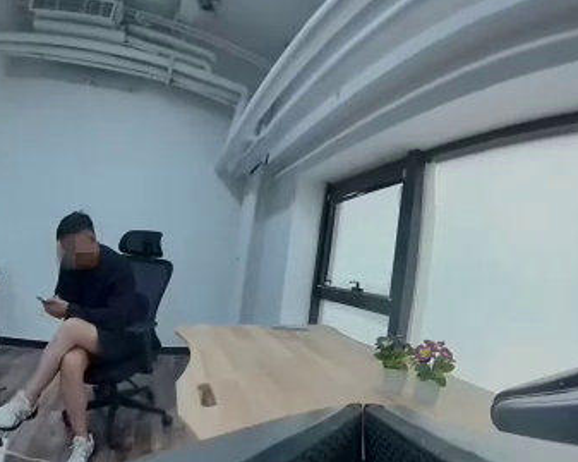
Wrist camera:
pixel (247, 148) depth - 2.4 metres
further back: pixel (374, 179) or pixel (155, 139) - Pixel (155, 139)
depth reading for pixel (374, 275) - 1.5 metres
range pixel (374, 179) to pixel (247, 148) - 1.2 metres
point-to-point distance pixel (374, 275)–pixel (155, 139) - 2.5 metres
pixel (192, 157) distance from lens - 2.8 metres
